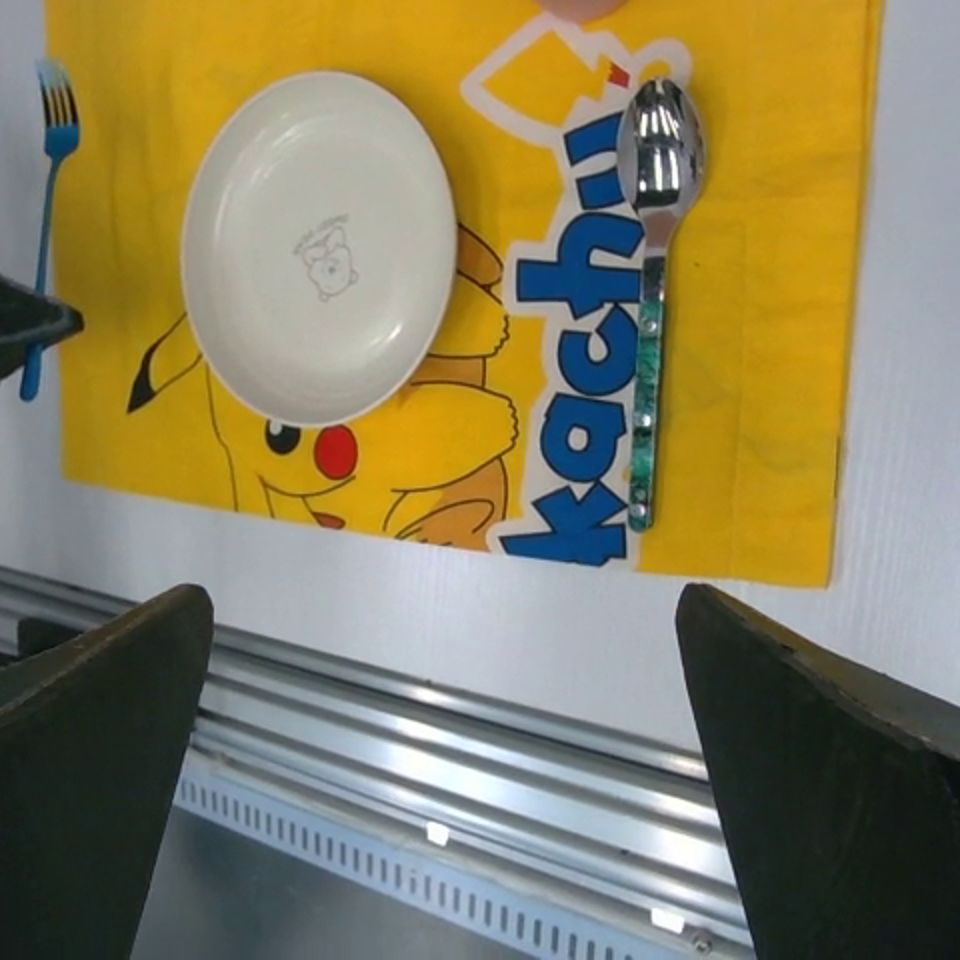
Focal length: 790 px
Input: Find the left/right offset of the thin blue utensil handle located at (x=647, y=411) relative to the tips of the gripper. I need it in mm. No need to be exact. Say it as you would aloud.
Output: right ninety-six millimetres
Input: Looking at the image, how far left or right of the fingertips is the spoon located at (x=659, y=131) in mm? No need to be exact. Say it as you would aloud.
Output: right ninety-four millimetres
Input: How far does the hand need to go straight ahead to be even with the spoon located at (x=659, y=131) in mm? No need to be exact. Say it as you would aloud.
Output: two hundred sixty-nine millimetres
